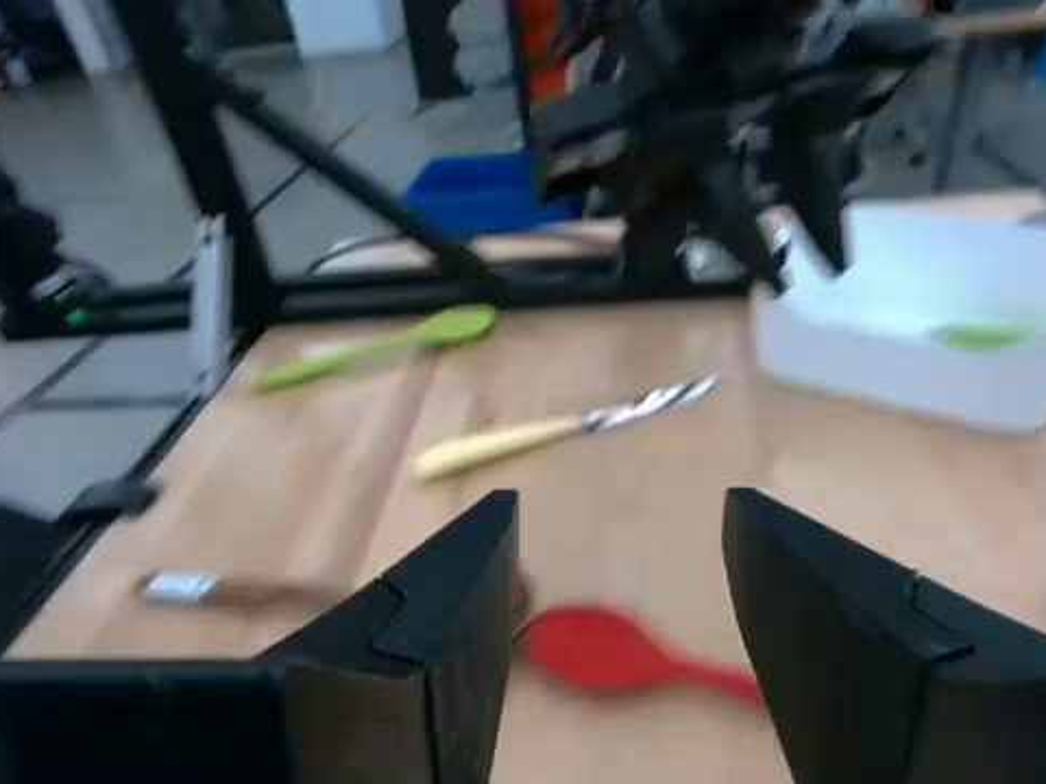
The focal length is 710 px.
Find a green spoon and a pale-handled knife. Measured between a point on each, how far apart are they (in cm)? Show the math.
Green spoon: at (463, 323), depth ~ 58.8 cm
Pale-handled knife: at (482, 447), depth ~ 45.8 cm
Difference across the image ~ 9.8 cm
Depth difference = 58.8 - 45.8 = 13.0 cm
Straight-line distance = sqrt(difference across the image**2 + depth difference**2) = sqrt(9.8**2 + 13.0**2) = 16.3 cm
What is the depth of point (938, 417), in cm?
44.0
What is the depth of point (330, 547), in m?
0.414
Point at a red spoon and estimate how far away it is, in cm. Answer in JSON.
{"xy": [582, 641], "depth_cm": 32.9}
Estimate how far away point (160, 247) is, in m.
2.975
